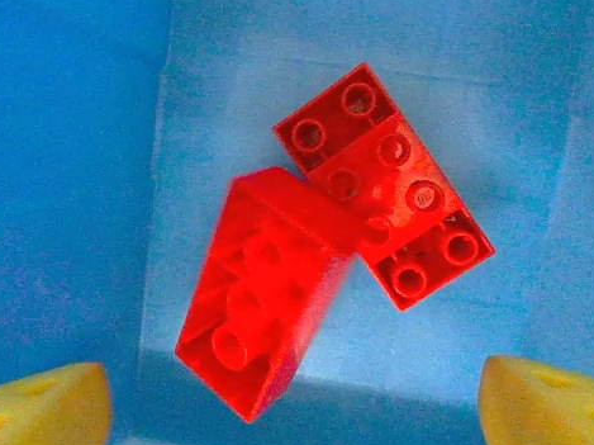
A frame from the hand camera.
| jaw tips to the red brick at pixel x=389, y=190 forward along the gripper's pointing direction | 5.3 cm. |
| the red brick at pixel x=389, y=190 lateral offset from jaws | 2.6 cm to the right. |
